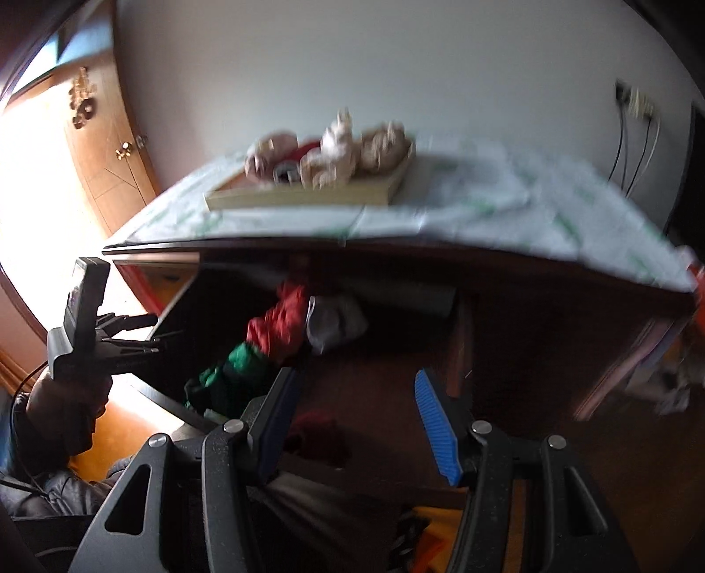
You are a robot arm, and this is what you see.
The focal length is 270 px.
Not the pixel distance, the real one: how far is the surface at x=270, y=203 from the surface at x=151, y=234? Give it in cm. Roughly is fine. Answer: approx. 26 cm
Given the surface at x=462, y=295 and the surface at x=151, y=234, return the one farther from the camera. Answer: the surface at x=151, y=234
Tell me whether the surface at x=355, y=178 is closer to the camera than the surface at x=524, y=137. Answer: yes
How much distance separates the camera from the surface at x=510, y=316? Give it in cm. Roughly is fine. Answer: approx. 29 cm
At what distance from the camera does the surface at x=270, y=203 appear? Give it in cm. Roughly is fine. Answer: approx. 34 cm
